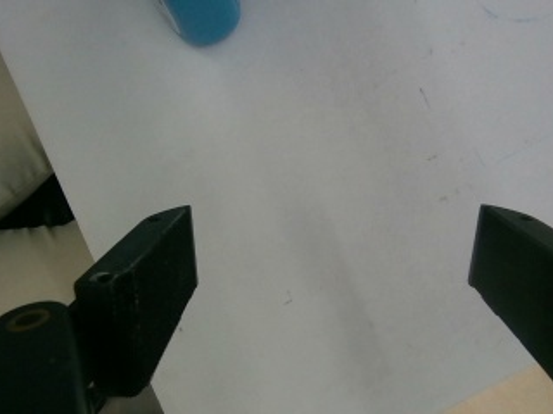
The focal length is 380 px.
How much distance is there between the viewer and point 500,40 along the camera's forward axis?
0.236 meters

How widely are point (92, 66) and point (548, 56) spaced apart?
300 millimetres

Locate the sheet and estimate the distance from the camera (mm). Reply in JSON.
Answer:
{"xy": [348, 156], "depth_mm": 237}

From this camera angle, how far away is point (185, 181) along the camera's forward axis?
0.799ft

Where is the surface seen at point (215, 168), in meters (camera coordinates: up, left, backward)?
(0.025, 0.039, -0.243)

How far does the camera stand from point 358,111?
239 mm

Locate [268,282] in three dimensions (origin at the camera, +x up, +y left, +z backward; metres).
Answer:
(-0.047, 0.004, -0.235)

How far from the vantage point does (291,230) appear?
9.31 inches

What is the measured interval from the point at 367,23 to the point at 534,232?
20.9 centimetres

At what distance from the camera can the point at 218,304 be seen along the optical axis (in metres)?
0.236

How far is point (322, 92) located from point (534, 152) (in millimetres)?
142

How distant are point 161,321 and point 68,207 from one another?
0.496 metres

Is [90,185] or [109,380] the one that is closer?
[109,380]

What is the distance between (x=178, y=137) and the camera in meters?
0.246

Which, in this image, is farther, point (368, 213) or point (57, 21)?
point (57, 21)

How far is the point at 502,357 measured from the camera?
222 mm

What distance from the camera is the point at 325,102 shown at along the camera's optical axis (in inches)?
9.48

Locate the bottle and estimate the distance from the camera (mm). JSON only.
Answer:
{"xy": [201, 19], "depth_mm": 212}

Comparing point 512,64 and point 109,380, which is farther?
point 512,64
